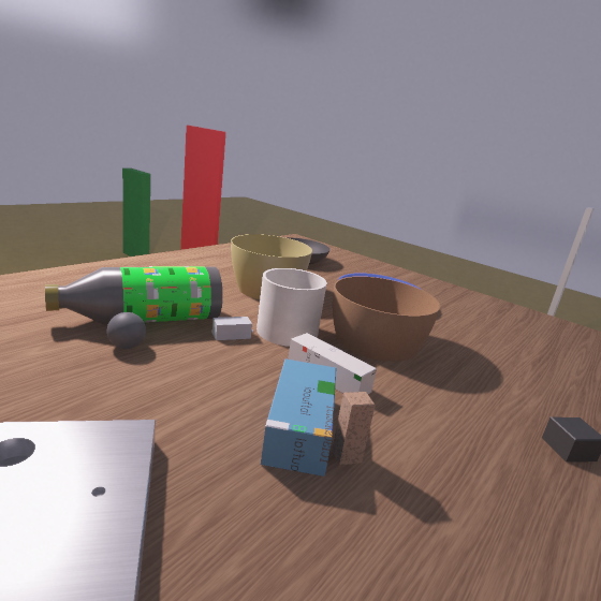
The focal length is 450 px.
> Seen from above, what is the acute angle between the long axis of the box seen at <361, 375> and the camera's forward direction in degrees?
51 degrees
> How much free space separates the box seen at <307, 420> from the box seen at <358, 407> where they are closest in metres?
0.004 metres
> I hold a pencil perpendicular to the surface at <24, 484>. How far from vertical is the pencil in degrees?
0 degrees
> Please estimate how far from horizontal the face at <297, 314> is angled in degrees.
90 degrees
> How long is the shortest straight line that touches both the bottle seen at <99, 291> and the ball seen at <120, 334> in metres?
0.015 metres
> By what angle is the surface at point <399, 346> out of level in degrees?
75 degrees
